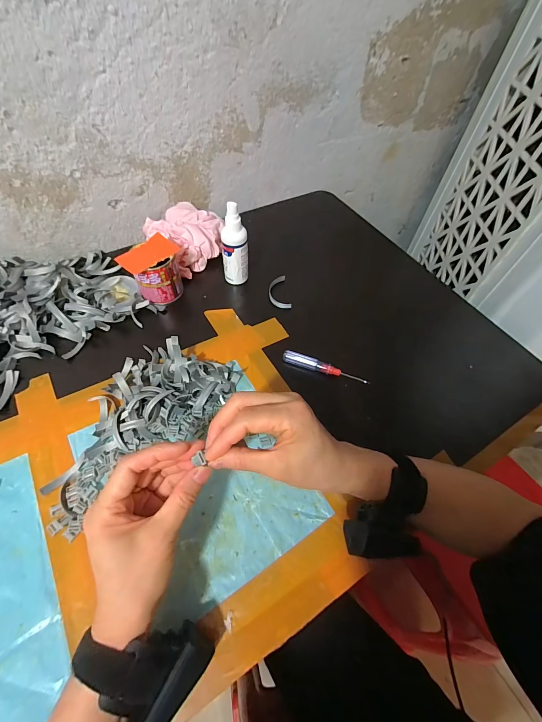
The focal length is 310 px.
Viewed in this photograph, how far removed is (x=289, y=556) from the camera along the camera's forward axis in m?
0.310

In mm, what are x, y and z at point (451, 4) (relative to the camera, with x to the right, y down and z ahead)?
(320, -632, 544)

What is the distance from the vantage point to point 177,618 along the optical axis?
0.276 m

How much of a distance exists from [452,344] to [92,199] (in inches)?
25.68

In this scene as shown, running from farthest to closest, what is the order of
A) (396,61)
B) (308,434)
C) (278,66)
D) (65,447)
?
(396,61), (278,66), (65,447), (308,434)

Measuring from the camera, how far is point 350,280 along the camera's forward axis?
0.701 meters

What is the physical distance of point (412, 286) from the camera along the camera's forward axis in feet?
2.027

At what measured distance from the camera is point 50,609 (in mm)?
276

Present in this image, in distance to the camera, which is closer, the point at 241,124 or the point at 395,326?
the point at 241,124

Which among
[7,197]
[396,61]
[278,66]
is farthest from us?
[396,61]

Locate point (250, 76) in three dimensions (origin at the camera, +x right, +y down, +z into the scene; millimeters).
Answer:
(-32, -435, 470)

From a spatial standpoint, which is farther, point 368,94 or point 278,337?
point 368,94

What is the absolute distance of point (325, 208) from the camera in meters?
0.650

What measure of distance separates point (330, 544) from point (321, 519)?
2.4 centimetres

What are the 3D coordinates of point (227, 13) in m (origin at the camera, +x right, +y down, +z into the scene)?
(-0.057, -0.454, 0.401)

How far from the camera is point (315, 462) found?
0.252 meters

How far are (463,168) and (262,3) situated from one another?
0.538 metres

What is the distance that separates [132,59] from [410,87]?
54.8 centimetres

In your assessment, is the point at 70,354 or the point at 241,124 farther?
the point at 241,124

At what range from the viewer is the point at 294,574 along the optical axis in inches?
11.89

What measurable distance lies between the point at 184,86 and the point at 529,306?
662mm

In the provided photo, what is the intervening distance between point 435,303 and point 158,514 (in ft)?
1.890

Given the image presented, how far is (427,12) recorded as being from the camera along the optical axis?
0.531 meters
